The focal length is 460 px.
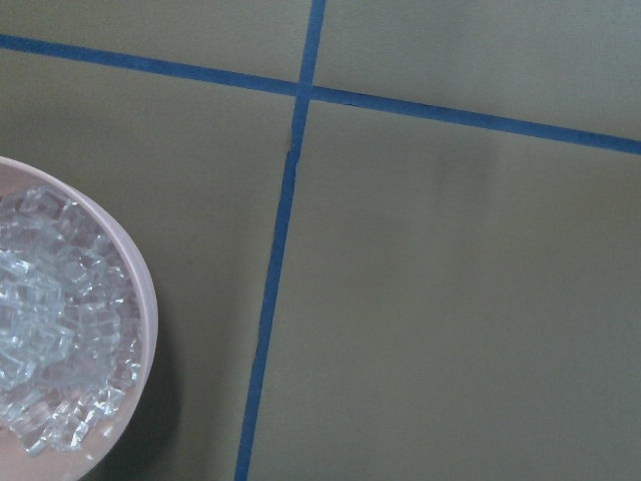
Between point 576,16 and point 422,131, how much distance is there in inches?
5.62

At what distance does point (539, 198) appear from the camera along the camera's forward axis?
0.349 metres

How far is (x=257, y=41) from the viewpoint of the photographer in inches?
13.44

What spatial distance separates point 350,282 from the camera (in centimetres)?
35.1

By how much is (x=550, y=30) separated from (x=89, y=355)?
0.395 metres

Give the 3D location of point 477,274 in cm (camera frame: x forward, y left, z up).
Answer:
(35.2, -11.8, -2.7)

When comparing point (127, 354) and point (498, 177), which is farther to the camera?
point (498, 177)

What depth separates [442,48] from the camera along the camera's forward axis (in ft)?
1.125

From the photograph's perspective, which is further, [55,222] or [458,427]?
[458,427]

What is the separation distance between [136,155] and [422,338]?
0.255m

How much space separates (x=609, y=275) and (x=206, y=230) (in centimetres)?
30.8

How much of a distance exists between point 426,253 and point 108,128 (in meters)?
0.254

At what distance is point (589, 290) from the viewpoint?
0.353m

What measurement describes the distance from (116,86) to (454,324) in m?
0.309

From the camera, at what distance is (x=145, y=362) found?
26.0cm

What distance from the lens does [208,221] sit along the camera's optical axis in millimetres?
347

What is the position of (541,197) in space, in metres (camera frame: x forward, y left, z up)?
(0.349, -0.165, 0.031)

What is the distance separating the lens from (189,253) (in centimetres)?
34.8

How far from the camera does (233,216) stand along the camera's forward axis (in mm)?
347

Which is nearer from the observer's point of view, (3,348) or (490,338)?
(3,348)

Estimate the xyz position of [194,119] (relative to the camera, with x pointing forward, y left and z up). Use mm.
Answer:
(344, 94, 88)
